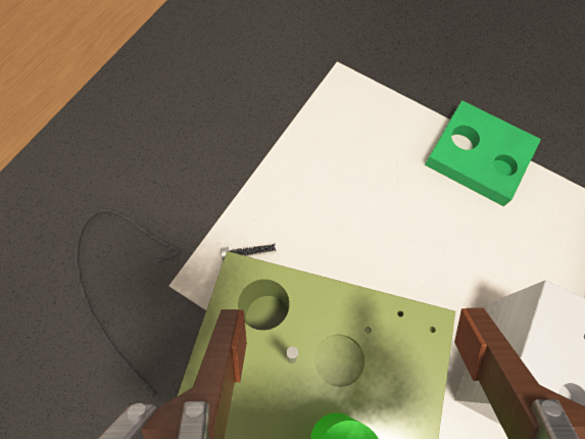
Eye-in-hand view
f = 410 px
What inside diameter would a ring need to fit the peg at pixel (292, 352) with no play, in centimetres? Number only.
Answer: 0.6
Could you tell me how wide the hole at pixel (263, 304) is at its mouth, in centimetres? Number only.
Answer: 3.3
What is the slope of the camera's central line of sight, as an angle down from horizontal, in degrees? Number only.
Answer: 68
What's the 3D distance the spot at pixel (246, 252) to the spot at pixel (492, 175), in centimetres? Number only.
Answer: 22.0
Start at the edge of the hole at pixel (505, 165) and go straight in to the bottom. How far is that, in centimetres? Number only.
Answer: 1.0
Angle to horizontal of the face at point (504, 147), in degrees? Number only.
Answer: 0
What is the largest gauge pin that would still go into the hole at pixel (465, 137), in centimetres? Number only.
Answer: 2.5
